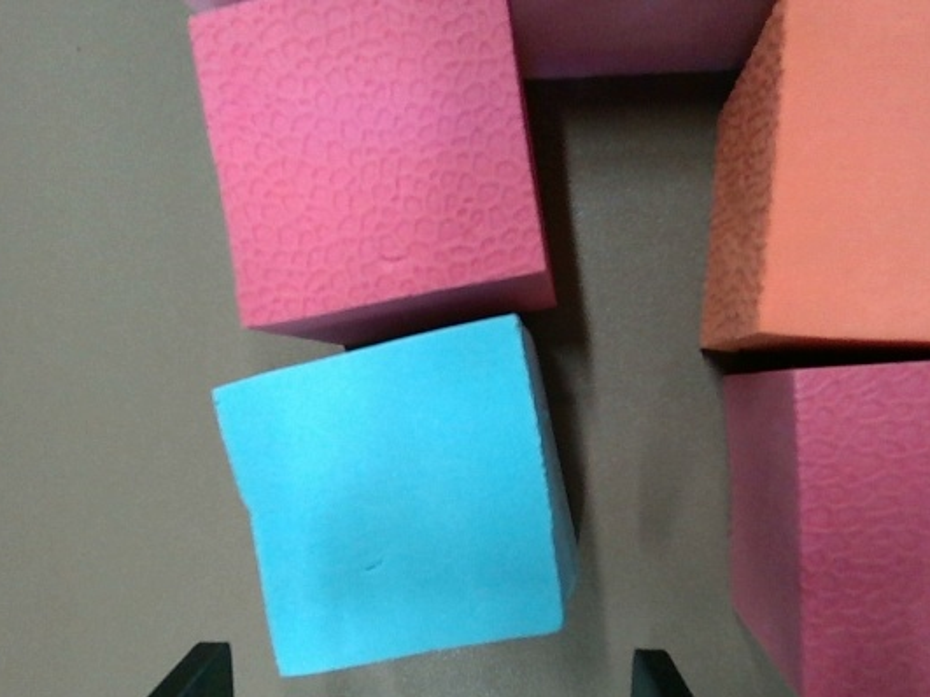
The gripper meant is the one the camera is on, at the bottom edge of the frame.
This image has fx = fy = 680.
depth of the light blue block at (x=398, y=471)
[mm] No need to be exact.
128
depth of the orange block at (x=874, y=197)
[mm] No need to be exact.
113
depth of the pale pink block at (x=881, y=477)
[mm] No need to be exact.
116
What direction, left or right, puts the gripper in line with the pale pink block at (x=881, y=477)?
right
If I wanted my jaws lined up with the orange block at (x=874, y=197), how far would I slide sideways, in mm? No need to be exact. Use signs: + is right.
77
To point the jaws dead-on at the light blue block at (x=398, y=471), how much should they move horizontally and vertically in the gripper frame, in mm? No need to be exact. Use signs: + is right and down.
[-4, -57]
